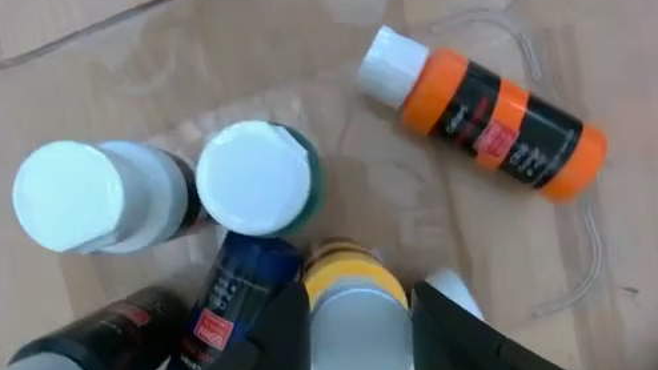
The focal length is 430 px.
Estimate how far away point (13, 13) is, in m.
0.188
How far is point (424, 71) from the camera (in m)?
0.160
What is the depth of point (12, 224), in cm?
19.7
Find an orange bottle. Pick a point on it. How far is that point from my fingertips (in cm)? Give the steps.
Where the fingertips would meet: pixel (362, 299), depth ≈ 11.0 cm
Orange bottle: pixel (485, 105), depth ≈ 15.6 cm
Ahead = object depth − fingertip depth = 15.6 − 11.0 = 4.6 cm
Right of the fingertips ≈ 4.9 cm
Down from the fingertips ≈ -6.2 cm
Straight-line distance = √(ahead² + right² + down²) = √(4.6² + 4.9² + (-6.2)²) = 9.1 cm
